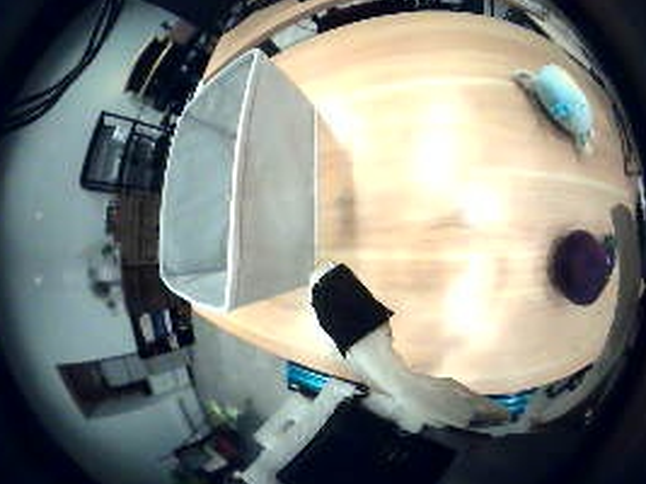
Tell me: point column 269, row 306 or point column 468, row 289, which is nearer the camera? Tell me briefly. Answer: Point column 468, row 289 is the nearer one.
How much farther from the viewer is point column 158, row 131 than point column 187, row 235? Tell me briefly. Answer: by 48.7 in
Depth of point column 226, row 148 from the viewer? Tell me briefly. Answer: It's 14.0 in away.
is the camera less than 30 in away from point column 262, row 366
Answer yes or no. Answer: No
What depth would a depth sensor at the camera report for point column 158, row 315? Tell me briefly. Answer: About 62.1 in.
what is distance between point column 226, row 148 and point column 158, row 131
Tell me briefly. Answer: Looks like 99.5 in.
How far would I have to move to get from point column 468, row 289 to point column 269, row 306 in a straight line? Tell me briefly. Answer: Around 13.0 in.
